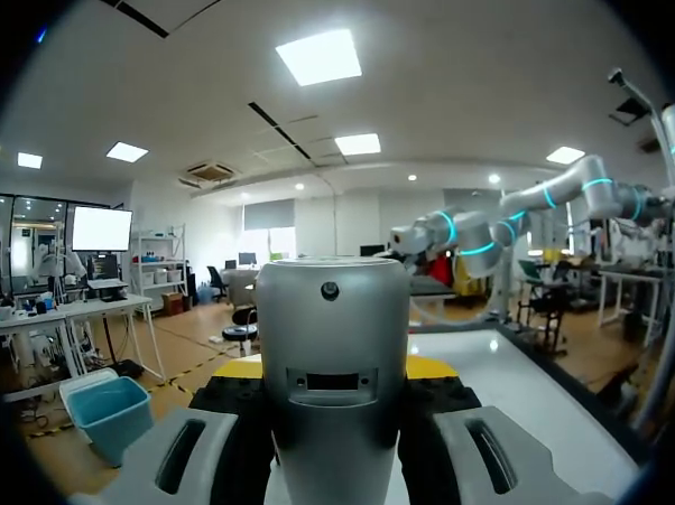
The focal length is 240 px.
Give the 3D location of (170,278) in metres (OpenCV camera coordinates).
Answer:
(-3.289, 0.501, 3.842)

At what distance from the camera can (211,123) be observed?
2240 millimetres

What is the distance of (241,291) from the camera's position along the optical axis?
4.206 metres

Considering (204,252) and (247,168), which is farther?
(204,252)

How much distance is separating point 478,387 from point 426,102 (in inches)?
104.73

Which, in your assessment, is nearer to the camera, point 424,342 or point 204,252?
point 424,342

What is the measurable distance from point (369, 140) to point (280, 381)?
342.7cm

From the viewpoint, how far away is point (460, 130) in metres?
2.574

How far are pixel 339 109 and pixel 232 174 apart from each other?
267.1 cm

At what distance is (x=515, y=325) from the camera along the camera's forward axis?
169.9cm

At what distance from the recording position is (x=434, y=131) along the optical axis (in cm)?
270.9

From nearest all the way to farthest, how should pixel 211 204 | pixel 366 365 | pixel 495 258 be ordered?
pixel 366 365 → pixel 495 258 → pixel 211 204

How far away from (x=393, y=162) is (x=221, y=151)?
2.787m

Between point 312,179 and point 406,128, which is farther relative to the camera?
point 312,179

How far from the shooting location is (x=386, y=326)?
6.9 cm

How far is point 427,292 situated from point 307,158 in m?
3.056

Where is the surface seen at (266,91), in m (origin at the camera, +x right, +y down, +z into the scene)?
(-0.698, -1.579, 1.856)

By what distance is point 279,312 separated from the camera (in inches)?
2.73

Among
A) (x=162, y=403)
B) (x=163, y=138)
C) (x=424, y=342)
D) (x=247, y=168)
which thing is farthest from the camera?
(x=247, y=168)

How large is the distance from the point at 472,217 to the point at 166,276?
487.7cm

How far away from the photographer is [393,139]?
3.069 meters

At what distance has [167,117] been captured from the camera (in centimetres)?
182.3

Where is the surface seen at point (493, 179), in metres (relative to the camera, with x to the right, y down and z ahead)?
(3.225, -1.517, 3.974)
